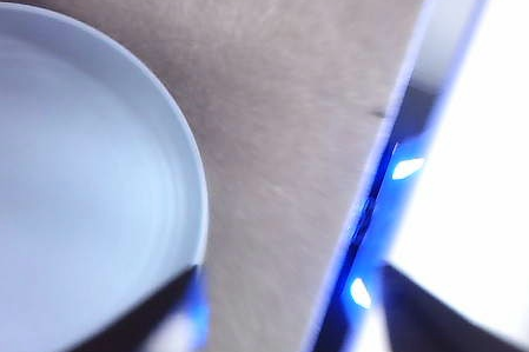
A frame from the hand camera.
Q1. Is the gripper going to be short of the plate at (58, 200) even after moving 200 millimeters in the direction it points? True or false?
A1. False

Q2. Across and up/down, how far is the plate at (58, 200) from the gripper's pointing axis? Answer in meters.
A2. It's 0.119 meters to the left and 0.038 meters down.

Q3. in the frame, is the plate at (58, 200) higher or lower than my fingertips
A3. The plate at (58, 200) is higher in the frame.

